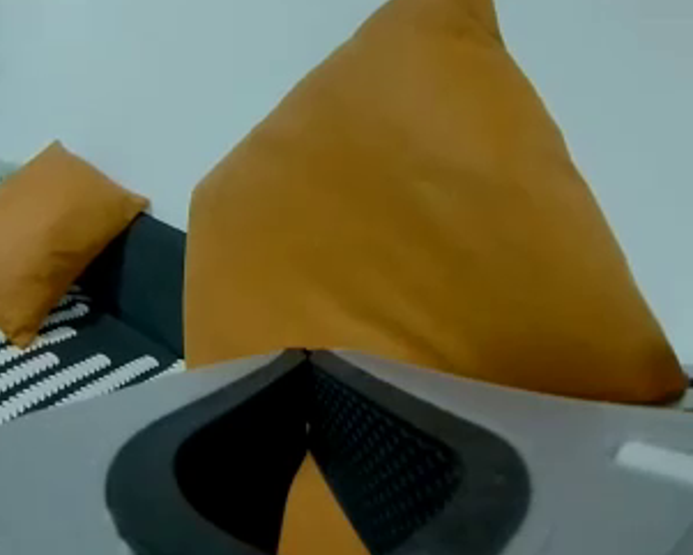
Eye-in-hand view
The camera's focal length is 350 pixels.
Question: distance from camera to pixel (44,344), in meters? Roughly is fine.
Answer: 0.69 meters

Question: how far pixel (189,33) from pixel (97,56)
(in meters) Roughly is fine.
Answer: 0.42 meters

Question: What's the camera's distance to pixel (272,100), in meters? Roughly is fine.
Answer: 0.82 meters

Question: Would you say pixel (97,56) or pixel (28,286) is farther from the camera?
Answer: pixel (97,56)

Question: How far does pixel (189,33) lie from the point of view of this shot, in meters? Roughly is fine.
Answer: 0.80 meters

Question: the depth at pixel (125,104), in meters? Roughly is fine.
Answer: 0.89 meters

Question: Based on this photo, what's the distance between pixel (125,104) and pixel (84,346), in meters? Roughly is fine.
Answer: 0.76 meters

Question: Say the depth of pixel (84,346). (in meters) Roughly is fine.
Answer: 0.75 meters

